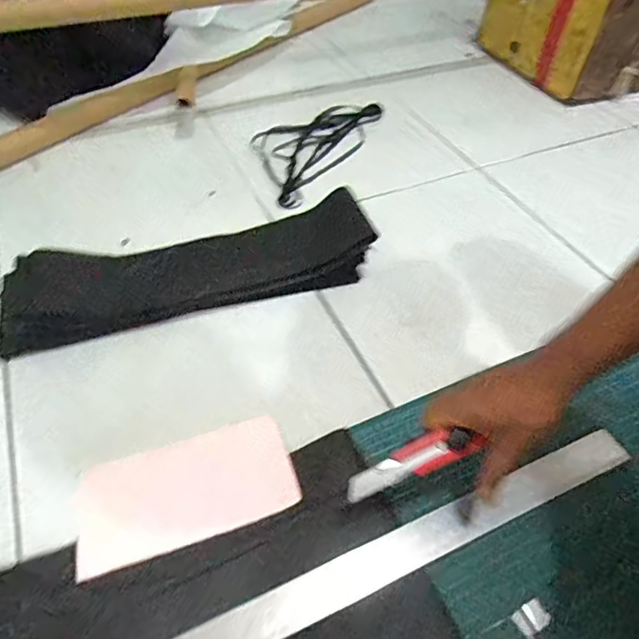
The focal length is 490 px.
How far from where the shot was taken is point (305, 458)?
51.8 cm

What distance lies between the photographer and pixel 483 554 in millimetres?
468

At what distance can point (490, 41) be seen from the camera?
46.24 inches

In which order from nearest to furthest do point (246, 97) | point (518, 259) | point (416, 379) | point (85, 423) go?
point (85, 423) → point (416, 379) → point (518, 259) → point (246, 97)

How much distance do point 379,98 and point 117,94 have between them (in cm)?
51.2

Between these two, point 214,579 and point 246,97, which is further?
point 246,97

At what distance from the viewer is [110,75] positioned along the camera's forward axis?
102.0 cm

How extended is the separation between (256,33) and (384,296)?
78.6 centimetres

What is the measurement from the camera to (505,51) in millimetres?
1163

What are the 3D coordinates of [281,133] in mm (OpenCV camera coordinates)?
(-71, -347, 921)

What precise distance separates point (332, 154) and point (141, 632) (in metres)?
0.785

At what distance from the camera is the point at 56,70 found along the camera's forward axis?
3.259ft

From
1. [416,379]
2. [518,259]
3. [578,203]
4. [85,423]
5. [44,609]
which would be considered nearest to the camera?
[44,609]

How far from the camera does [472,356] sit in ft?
2.066

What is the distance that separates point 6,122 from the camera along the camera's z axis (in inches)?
39.64

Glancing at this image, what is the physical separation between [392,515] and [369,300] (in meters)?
0.288

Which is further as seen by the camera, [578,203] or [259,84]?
[259,84]

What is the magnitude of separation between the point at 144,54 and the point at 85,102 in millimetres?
202

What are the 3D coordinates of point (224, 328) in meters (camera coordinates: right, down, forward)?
(-0.124, 0.012, 0.638)

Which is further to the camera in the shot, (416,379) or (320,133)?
(320,133)

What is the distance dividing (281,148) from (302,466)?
60.8 centimetres

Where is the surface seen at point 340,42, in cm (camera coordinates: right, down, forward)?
(4.9, -65.5, 116.5)

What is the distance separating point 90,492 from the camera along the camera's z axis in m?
0.497
